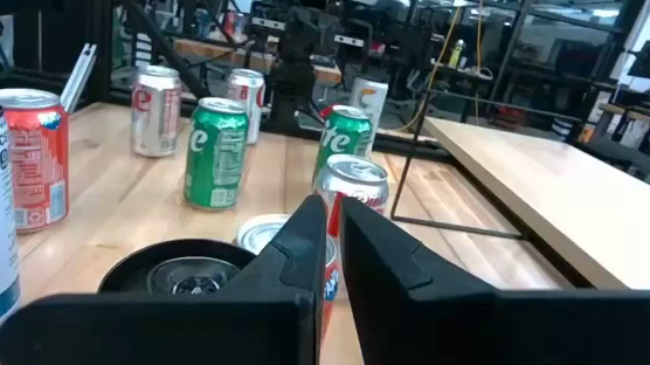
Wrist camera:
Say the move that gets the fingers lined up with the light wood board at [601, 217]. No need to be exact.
Right 20 cm, down 8 cm.

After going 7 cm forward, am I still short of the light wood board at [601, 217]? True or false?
True.

